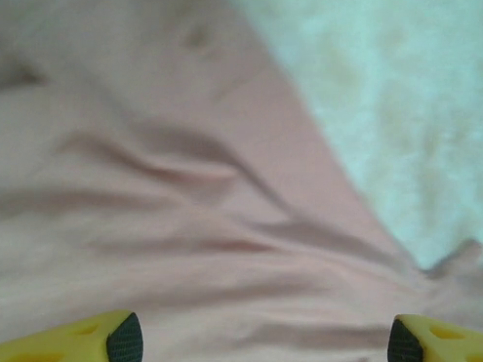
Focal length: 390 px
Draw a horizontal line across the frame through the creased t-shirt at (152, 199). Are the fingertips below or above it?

below

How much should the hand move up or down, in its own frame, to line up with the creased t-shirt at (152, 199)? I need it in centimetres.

2.5cm down

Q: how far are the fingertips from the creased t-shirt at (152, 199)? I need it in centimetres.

13.7cm

